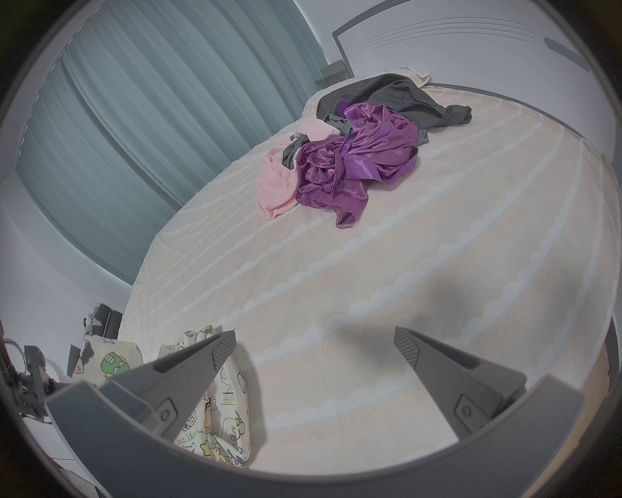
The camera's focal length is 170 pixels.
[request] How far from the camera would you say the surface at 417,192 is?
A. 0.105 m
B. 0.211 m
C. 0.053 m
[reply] B
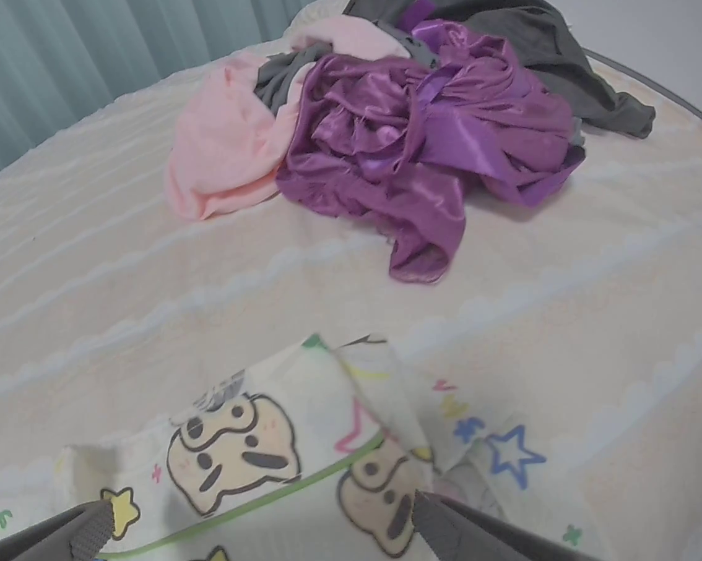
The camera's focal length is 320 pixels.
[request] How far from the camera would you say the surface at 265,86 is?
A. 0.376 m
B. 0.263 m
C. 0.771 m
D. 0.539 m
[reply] B
